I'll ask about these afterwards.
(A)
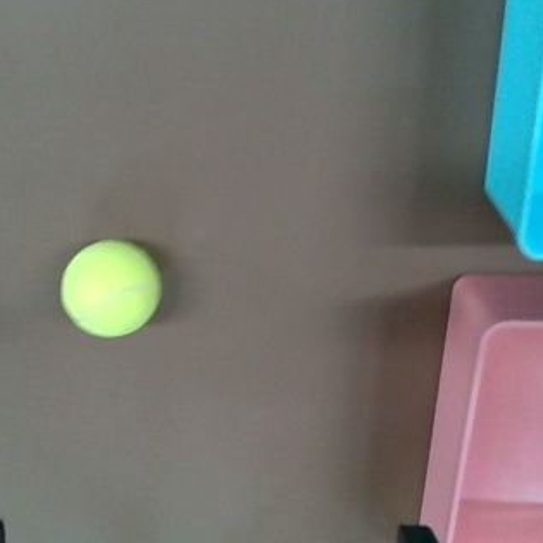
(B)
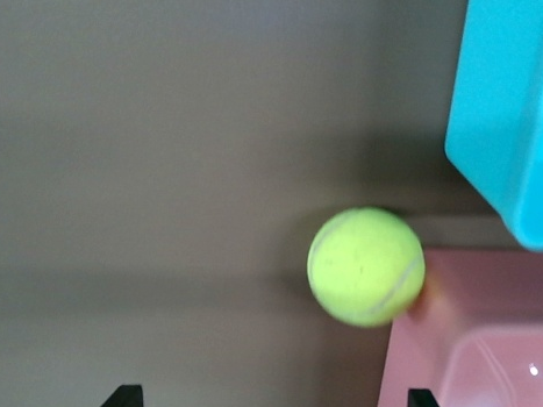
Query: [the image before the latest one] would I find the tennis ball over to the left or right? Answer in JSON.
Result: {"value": "left"}
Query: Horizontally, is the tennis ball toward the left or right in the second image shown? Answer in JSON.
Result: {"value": "right"}
